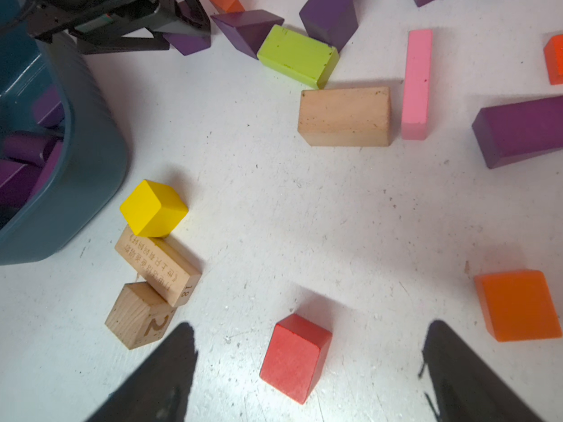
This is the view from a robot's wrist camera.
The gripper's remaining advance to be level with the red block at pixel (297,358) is 4.8 cm.
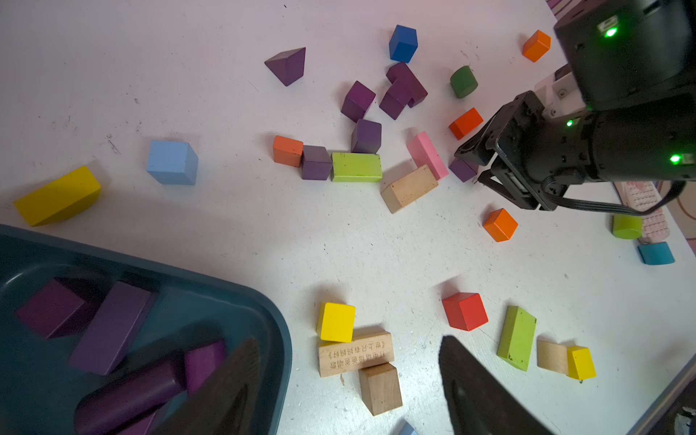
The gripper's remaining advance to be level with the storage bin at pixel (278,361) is 5.8 cm.
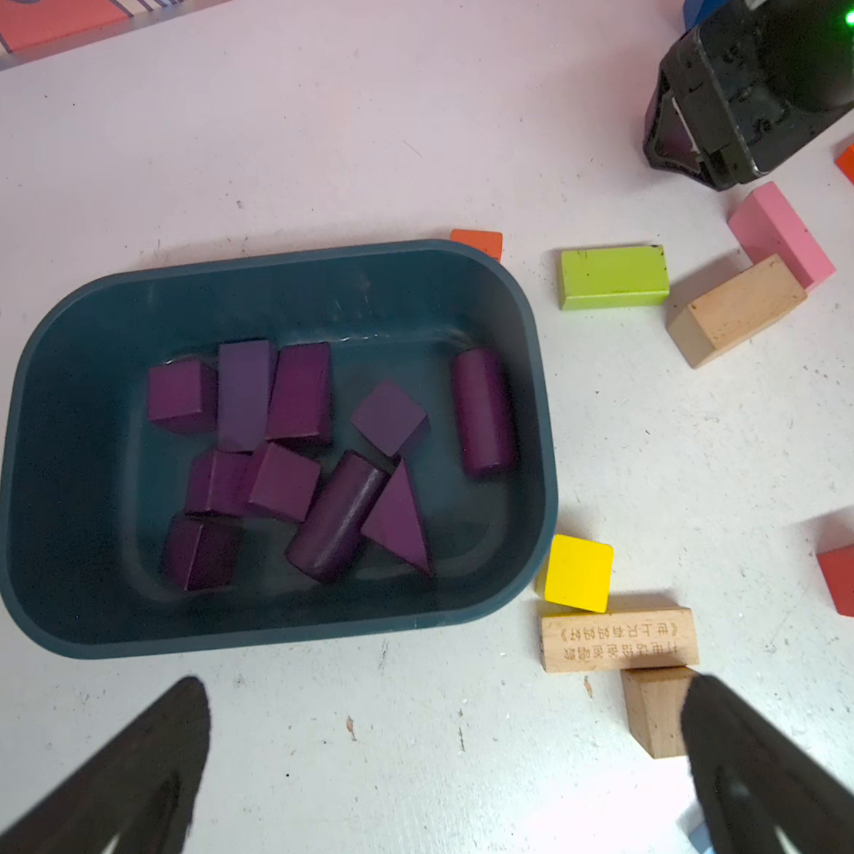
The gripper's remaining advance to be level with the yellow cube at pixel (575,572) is 11.6 cm.
